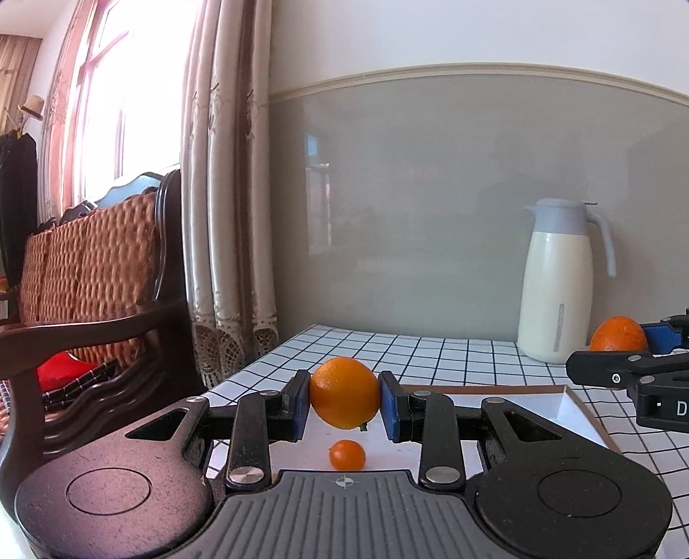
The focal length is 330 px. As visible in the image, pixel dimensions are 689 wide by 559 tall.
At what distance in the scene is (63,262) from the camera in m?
0.98

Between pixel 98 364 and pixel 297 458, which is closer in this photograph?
pixel 297 458

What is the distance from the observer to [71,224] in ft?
3.26

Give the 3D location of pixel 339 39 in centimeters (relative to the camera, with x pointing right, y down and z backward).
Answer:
(-1.3, -58.1, -65.7)

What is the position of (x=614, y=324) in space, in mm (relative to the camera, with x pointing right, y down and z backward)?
(150, 22, -139)

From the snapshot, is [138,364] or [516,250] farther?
[138,364]

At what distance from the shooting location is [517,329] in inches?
23.45

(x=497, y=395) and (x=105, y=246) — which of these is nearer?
(x=497, y=395)

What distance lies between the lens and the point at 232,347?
2.235 ft

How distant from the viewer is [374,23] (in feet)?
2.04

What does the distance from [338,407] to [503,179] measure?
0.59 meters

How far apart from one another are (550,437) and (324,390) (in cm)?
8.9

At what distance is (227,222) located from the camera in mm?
661

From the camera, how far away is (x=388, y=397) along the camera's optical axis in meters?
0.12

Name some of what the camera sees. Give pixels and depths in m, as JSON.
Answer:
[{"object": "wooden armchair", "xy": [94, 275], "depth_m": 0.838}, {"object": "cream jug", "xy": [556, 284], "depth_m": 0.458}, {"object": "checked counter", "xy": [435, 352], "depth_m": 0.565}]

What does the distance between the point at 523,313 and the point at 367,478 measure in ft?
1.82

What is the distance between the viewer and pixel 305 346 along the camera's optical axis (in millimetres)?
612

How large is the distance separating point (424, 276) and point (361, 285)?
13.5cm
